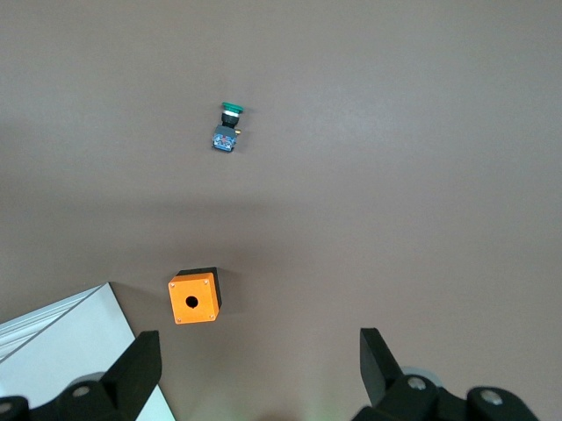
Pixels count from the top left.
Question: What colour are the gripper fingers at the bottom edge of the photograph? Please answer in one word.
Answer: Black

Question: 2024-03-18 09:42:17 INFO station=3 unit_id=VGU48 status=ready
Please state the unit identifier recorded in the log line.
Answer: The identifier is VGU48.

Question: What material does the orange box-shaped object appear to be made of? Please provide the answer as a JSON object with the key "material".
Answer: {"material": "plastic"}

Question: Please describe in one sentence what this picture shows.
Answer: The picture shows a plain greyish-beige surface with an orange box-shaped object, a small blue item with a teal top, and the corner of a white object at the lower left, with parts of a gripper visible along the bottom edge.

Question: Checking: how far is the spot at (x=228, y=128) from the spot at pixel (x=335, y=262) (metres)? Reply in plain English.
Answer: It comes to 0.308 m.

